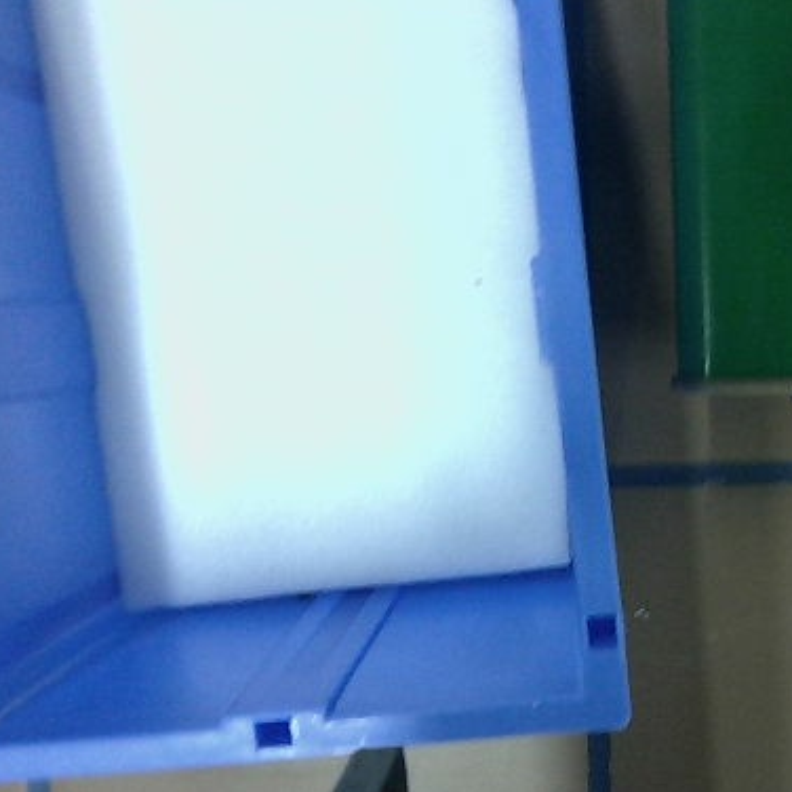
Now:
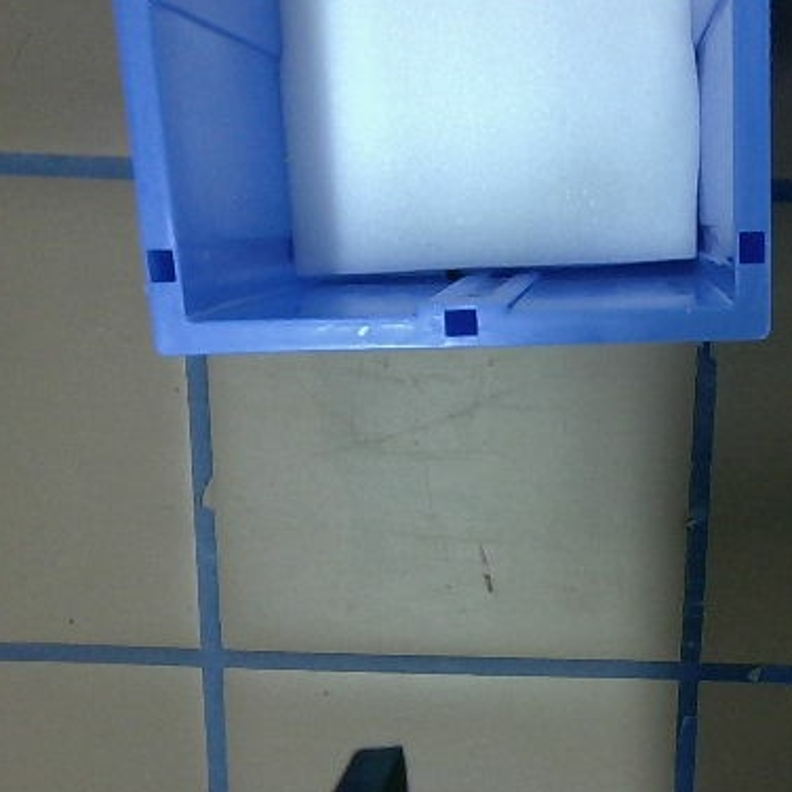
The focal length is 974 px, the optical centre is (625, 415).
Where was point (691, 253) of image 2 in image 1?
[564, 564]
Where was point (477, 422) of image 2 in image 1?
hidden
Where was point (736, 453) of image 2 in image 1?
[635, 752]
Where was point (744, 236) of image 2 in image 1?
[592, 621]
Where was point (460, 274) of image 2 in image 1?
[312, 598]
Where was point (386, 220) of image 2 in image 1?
[222, 548]
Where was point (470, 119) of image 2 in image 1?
[310, 436]
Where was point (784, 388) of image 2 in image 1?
[682, 679]
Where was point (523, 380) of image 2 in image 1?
hidden
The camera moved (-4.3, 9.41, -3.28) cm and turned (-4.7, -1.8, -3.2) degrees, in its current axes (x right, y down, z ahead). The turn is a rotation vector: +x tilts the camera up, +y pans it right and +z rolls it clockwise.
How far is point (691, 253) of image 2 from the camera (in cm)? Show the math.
Match in image 1: (564, 564)
Lens distortion: small
Corrected for the turn = (564, 564) rotated by (4.7, 1.8, 3.2) degrees = (589, 480)
Shift in y = 480 − 253 = 227 px
Pixels from centre = 480 − 415 = 65 px
Depth = (focal length × move down − pixels from centre × move ahead) ÷ shift = (974 × 9.41 − 65 × (-3.28)) ÷ 227 = (9165.34 − (-213.2)) ÷ 227 = 9378.54 ÷ 227 = 41.3 cm
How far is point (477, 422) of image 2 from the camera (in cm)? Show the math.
Match in image 1: hidden, so can't triangulate
Estimated depth ≈ 46.8 cm
